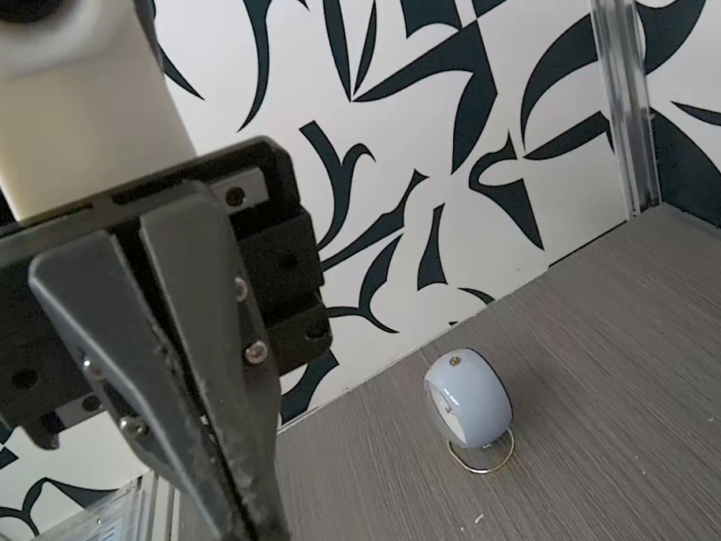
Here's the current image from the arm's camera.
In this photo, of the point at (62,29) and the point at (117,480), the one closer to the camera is the point at (62,29).
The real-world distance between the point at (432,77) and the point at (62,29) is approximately 55.9 centimetres.
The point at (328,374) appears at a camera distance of 76.8 centimetres.
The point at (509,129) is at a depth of 68.0 centimetres.
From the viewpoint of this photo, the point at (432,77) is 63.0 centimetres away.
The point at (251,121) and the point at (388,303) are 29.1 centimetres apart.
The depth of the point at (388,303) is 74.0 centimetres.
